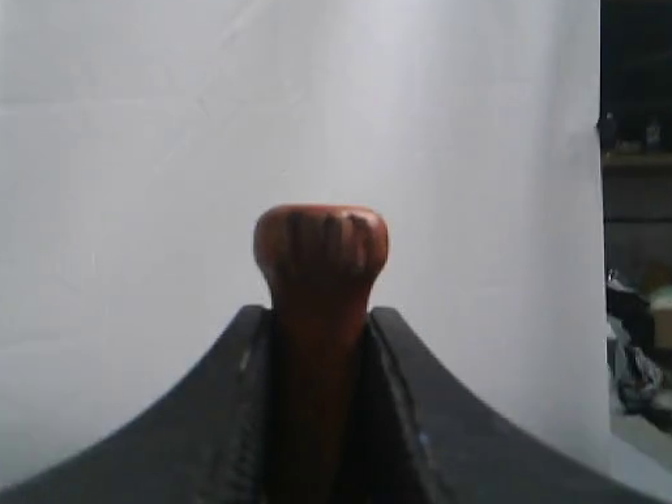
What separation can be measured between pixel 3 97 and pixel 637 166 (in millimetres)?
3378

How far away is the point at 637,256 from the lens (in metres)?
3.470

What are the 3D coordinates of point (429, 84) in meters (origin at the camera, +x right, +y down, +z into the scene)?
(0.094, -0.167, 0.637)

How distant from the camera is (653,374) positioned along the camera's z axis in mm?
2680

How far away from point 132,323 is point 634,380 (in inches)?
96.88

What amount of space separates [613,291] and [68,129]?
3140mm

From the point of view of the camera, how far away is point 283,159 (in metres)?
0.644

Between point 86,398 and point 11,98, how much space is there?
31.5 cm

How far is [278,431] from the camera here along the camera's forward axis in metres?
0.075

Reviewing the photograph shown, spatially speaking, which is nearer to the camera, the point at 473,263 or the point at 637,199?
the point at 473,263

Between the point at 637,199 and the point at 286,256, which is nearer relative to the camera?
the point at 286,256

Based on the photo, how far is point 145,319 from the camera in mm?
667

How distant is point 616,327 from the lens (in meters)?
2.843

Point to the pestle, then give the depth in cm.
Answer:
(320, 263), 10.6 cm

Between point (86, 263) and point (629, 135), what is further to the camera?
point (629, 135)

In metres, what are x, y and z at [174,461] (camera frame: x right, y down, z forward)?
(-0.016, 0.021, 0.067)

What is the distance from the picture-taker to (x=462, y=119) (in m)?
0.644

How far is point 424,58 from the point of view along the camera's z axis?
63.2cm
